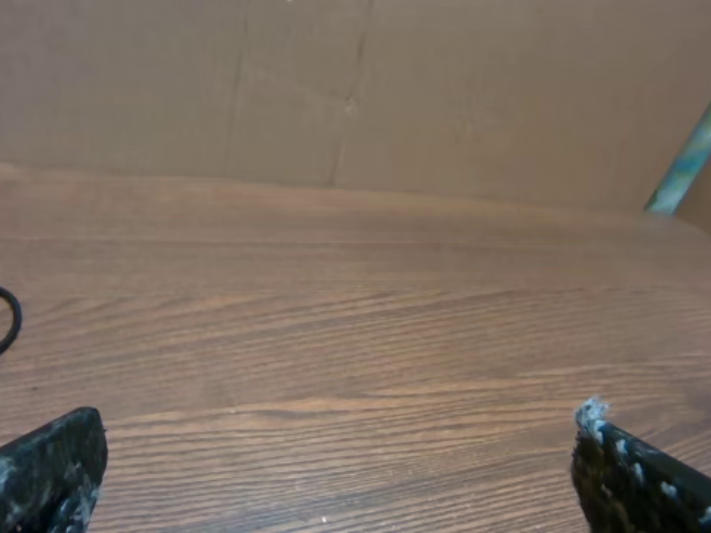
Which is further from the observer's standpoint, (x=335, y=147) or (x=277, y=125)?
(x=335, y=147)

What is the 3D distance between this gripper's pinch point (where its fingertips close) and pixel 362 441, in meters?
0.226

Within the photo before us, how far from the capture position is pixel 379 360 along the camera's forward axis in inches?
14.89

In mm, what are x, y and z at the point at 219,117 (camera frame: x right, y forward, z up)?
(-158, 557, 173)

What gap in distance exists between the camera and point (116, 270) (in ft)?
1.296

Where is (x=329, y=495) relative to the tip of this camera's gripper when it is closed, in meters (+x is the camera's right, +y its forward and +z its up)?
(-0.012, 0.174, -0.095)

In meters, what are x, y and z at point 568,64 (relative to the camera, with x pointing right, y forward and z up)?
(0.306, 0.696, 0.292)

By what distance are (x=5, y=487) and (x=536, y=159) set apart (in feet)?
2.655

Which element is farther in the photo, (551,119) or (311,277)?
(551,119)

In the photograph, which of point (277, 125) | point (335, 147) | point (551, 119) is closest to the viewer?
point (277, 125)

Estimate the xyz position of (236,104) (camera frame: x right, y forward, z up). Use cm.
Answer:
(-13.9, 55.5, 18.8)

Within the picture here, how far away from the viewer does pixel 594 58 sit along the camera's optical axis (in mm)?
709

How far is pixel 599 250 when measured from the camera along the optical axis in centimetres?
70.0

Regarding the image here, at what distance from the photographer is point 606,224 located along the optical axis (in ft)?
2.690

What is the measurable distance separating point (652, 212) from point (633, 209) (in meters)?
0.060

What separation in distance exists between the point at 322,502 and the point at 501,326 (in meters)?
0.265

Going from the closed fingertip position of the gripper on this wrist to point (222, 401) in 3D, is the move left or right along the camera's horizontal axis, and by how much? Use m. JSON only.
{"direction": "left", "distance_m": 0.082}

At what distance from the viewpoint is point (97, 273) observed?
15.15 inches

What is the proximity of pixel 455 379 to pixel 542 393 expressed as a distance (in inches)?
2.99

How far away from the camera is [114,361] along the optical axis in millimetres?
312

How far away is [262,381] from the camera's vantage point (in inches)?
12.99

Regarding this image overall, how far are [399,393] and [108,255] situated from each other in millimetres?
270

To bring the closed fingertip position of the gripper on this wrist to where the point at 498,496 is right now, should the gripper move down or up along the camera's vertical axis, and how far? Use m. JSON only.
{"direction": "down", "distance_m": 0.108}

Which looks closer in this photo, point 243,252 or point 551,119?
point 243,252

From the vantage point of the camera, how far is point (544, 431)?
0.355 metres

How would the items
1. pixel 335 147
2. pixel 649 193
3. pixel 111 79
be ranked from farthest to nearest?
pixel 649 193 > pixel 335 147 > pixel 111 79

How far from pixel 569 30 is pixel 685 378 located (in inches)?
18.91
